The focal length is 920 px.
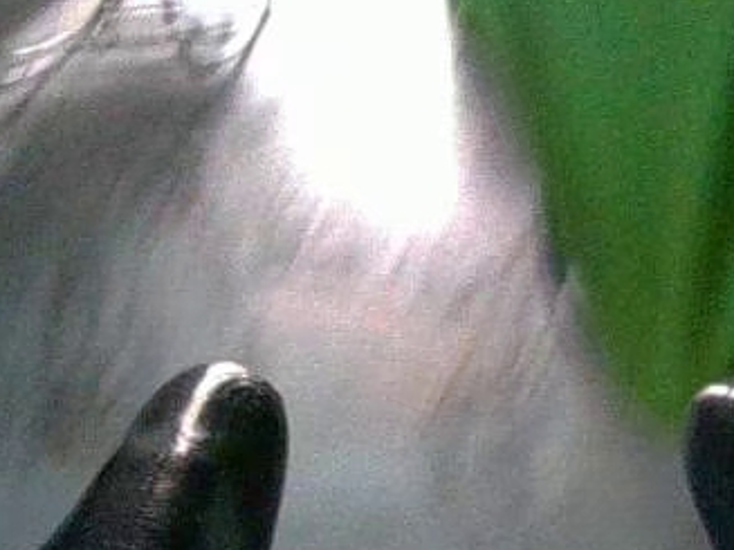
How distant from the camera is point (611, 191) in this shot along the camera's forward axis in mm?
598

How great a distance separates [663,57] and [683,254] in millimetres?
128

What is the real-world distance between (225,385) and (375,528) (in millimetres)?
834

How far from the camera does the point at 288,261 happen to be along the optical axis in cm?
124.4

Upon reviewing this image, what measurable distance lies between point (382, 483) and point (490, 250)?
1.214 feet

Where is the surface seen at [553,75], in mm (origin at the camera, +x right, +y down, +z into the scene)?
(119, -126, 587)

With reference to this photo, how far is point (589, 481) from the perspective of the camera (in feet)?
2.87

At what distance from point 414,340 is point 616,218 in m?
0.49

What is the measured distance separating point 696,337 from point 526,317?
449 mm

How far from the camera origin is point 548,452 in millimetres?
910

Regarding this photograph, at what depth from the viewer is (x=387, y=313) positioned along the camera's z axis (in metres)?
1.12

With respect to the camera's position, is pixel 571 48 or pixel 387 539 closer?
pixel 571 48

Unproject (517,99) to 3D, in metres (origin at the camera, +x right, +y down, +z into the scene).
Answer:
(0.102, -0.116, 0.618)

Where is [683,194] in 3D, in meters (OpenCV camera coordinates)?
(0.188, -0.048, 0.536)

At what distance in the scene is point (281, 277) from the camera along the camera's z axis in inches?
48.11

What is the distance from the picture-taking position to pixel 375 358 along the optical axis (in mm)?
1067

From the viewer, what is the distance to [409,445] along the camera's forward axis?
3.142 ft

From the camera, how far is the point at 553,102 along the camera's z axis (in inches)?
23.59

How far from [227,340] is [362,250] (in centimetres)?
21.6

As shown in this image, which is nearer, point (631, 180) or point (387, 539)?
point (631, 180)
